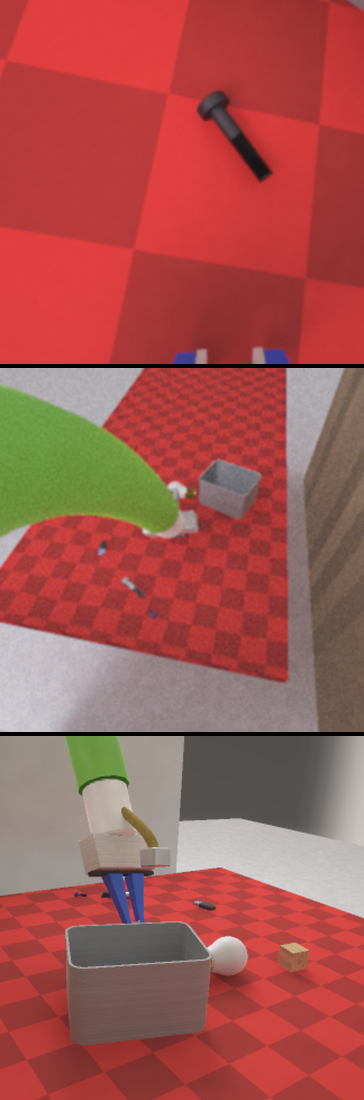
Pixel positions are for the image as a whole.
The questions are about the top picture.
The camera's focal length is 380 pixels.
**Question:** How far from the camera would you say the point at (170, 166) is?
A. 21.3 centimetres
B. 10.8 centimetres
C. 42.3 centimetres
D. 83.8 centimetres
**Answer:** B.

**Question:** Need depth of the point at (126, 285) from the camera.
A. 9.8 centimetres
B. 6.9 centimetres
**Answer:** A.

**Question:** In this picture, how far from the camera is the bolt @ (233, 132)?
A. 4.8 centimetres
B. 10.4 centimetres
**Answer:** B.

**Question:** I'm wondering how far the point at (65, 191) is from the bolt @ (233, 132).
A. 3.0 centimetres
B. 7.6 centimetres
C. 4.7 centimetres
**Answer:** C.

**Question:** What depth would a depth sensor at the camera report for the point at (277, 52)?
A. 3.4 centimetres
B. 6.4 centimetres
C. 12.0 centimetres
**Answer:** C.

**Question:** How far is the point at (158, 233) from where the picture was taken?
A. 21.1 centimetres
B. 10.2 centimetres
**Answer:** B.

